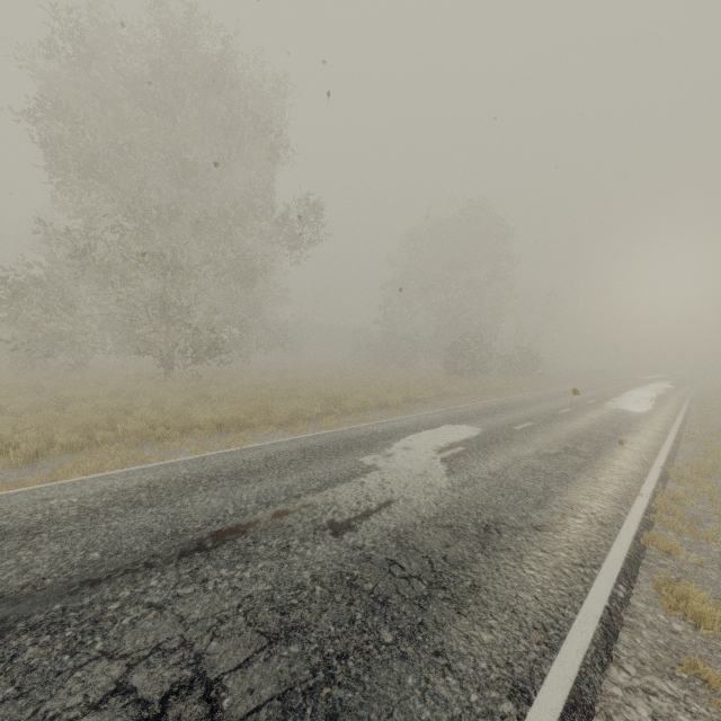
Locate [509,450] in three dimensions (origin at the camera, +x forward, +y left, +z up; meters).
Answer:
(9.26, -3.83, -2.30)

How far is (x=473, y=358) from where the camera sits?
28.8 metres

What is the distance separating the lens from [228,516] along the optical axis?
512 cm

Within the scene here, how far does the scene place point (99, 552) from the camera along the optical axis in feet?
13.6

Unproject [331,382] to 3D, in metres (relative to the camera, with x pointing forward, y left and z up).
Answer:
(20.78, 1.66, -1.27)

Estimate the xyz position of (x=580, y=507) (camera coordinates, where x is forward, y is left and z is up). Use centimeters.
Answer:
(621, -380, -253)

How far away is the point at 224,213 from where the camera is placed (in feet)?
56.6

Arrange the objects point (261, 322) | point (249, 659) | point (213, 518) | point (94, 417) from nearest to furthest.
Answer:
point (249, 659)
point (213, 518)
point (94, 417)
point (261, 322)

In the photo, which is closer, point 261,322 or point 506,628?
point 506,628

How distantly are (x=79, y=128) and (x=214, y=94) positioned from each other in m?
6.10

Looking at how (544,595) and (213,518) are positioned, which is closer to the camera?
(544,595)

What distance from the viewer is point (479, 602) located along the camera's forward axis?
376 centimetres

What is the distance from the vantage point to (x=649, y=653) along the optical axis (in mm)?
3441

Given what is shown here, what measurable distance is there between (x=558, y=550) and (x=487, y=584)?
4.84ft

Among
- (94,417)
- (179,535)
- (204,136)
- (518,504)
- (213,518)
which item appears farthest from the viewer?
(204,136)

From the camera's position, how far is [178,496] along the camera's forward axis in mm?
5723

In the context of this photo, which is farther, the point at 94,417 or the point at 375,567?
the point at 94,417

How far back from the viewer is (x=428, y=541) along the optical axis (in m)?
4.80

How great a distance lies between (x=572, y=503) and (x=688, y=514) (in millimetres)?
2297

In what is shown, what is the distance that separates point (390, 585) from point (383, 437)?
607 centimetres

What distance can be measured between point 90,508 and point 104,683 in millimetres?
3295

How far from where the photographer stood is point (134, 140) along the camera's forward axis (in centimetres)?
1562
